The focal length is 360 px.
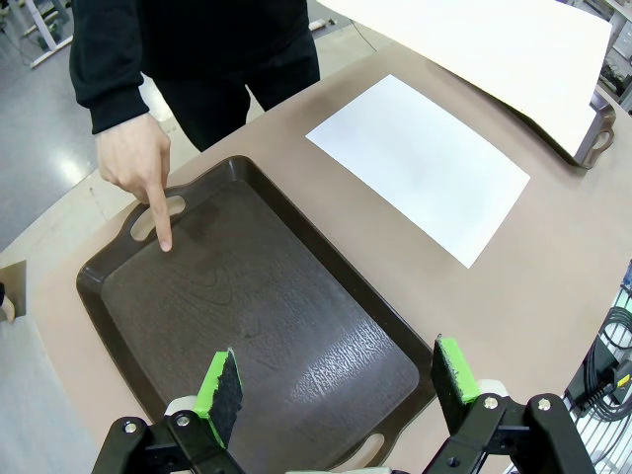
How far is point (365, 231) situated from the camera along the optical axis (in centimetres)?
46.6

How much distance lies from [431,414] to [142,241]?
41.2 cm

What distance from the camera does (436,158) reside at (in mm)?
500

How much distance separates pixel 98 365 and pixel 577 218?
726 millimetres

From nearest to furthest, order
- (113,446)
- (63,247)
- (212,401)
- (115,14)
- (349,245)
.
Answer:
1. (113,446)
2. (212,401)
3. (115,14)
4. (349,245)
5. (63,247)

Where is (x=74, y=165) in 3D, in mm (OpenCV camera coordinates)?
(-1132, -383, 1451)

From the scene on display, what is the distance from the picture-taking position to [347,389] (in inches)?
14.59

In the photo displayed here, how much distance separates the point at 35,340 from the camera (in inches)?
44.98

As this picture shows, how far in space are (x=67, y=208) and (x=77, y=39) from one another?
4.388 ft

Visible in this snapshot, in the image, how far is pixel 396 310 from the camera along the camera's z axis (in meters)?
0.42

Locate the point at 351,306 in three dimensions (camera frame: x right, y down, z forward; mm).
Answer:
(50, 72, 410)

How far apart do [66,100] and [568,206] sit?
7.527 ft

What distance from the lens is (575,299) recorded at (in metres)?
0.42

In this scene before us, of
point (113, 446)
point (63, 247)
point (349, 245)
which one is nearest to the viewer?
point (113, 446)

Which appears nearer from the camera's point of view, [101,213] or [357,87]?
[357,87]

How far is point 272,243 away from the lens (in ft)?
1.45

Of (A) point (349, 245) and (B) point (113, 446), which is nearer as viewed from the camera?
(B) point (113, 446)

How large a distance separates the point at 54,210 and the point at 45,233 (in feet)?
0.38

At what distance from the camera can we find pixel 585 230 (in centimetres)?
46.3

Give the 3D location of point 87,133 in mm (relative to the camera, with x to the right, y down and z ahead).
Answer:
(-1128, -565, 1529)

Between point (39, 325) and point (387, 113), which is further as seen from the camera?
point (387, 113)

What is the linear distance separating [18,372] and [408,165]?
1611 millimetres

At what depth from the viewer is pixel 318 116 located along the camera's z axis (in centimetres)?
52.6
